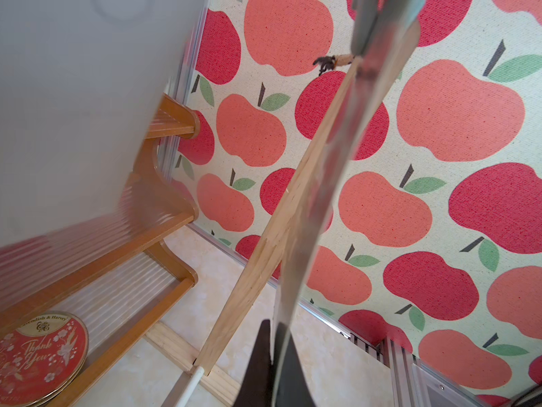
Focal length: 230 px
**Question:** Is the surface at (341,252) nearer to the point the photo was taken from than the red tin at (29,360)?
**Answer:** Nope

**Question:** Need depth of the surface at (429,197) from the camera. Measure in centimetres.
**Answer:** 44.4 cm

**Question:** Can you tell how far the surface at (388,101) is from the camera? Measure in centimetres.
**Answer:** 41.6 cm

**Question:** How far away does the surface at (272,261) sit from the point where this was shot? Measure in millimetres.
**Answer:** 220 mm

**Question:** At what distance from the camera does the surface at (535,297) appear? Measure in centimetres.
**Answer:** 44.1 cm

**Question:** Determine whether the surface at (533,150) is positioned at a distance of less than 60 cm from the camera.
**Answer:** Yep

